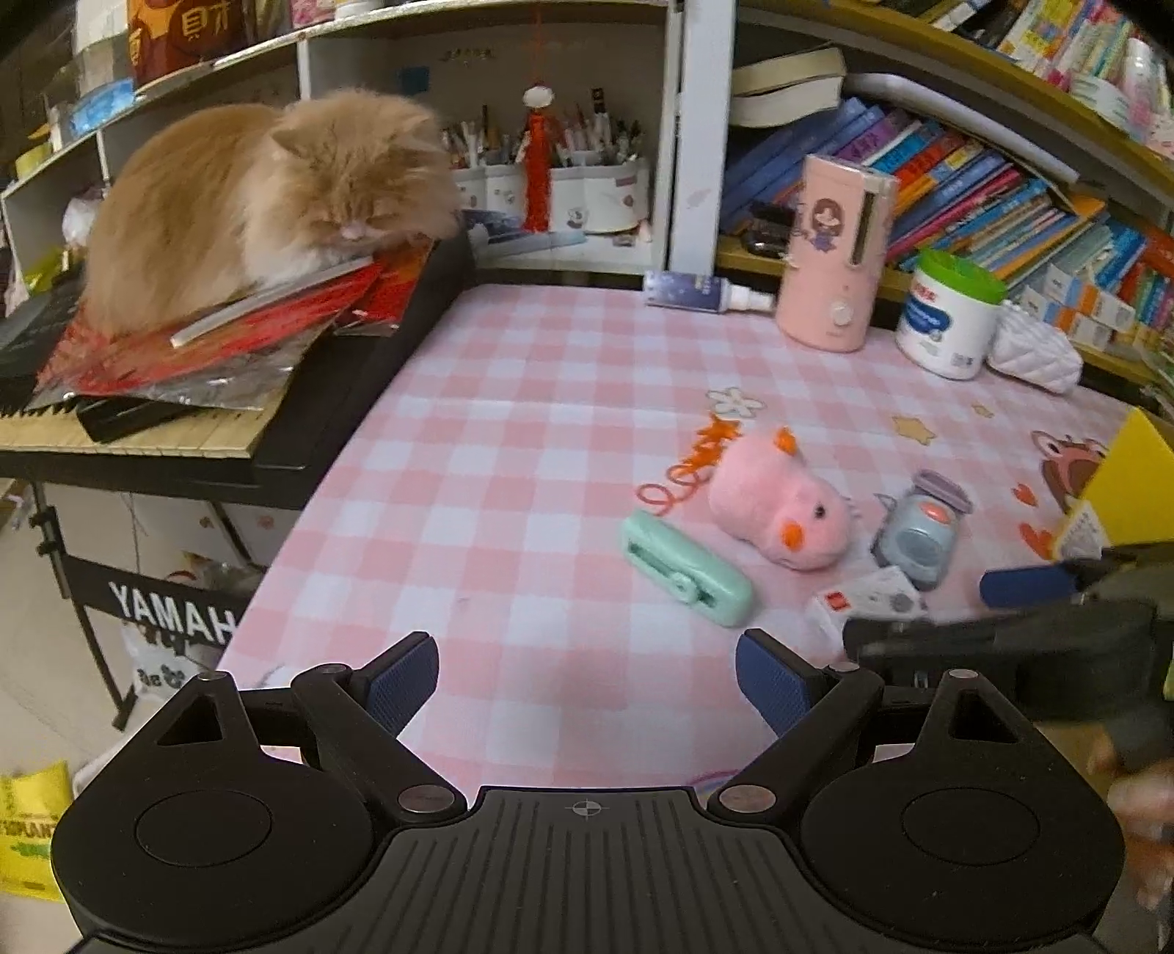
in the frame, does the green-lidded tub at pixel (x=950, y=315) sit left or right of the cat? right
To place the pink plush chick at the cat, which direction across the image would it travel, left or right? left
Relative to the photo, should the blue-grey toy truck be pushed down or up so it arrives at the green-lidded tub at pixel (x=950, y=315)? up
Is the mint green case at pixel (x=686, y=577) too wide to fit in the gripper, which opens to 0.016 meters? Yes.
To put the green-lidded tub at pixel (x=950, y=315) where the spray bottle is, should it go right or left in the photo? left
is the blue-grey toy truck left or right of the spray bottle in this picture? right
